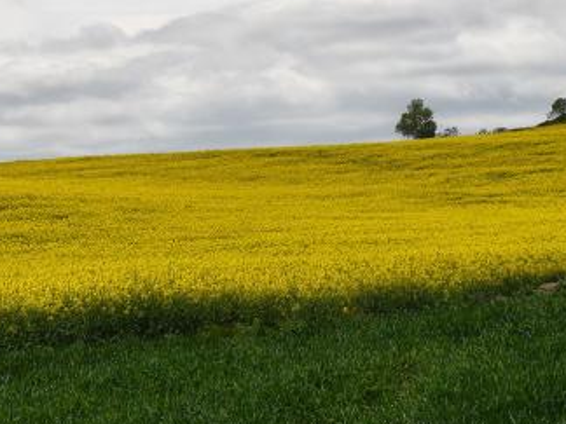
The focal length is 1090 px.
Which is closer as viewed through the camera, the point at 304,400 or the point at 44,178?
the point at 304,400

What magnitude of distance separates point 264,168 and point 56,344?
4003cm

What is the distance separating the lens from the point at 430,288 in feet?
70.3

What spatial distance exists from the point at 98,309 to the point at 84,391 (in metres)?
7.18

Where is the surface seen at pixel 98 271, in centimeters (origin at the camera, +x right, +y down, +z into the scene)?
(-380, 124, 2235)

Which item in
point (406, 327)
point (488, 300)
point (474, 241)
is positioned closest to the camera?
point (406, 327)

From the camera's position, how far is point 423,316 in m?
16.2

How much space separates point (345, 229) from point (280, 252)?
20.8 feet

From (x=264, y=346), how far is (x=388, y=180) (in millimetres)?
37826

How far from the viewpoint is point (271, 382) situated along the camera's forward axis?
36.8 ft

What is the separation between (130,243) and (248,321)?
11.4 meters

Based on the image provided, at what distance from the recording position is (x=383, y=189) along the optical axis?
49.0 m

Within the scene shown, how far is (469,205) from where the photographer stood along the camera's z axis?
4429cm

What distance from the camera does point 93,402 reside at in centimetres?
1063

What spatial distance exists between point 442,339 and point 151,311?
6.70 meters

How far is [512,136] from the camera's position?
205 ft

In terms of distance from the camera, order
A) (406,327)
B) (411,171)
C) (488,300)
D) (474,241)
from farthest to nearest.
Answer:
(411,171), (474,241), (488,300), (406,327)

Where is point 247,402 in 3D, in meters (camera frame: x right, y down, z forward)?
(-0.35, 1.73, 10.23)

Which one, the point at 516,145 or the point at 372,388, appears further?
the point at 516,145

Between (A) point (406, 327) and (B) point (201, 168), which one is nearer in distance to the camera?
(A) point (406, 327)

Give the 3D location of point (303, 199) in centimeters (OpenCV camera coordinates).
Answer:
(76, -53, 4565)

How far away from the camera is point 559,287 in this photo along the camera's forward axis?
768 inches

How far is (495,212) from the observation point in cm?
4130
